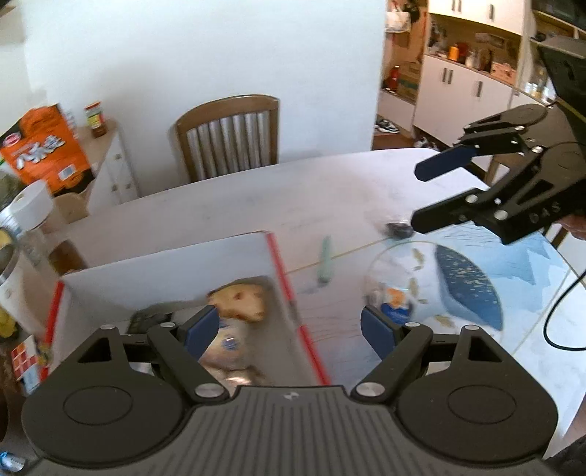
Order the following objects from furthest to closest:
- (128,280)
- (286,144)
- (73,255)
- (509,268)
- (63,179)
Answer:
(286,144) → (63,179) → (509,268) → (73,255) → (128,280)

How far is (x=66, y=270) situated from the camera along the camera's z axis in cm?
30.6

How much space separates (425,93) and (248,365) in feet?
9.066

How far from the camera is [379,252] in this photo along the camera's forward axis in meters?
0.431

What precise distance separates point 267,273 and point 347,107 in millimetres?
1213

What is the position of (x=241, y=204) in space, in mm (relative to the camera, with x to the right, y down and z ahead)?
(-92, -76, 516)

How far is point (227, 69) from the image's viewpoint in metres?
0.923

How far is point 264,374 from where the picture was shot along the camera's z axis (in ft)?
0.937

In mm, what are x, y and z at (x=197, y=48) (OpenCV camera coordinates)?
(-355, -751, 813)

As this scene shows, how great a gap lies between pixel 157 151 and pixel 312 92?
74.6 centimetres

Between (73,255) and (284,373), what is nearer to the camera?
(284,373)

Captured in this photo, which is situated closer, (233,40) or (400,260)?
(400,260)

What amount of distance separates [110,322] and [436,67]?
278.8cm

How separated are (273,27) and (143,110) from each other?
626 millimetres

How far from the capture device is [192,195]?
537 mm

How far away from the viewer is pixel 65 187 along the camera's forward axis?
0.471m

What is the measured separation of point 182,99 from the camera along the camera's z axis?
93.3 cm

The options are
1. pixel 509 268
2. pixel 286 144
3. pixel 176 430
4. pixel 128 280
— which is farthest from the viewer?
pixel 286 144

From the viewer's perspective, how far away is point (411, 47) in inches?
82.29

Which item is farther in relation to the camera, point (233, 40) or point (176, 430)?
point (233, 40)

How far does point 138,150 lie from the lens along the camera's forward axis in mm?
993

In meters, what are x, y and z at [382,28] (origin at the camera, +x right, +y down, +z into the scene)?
(0.455, -1.063, 0.982)

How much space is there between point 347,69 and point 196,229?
112.2cm
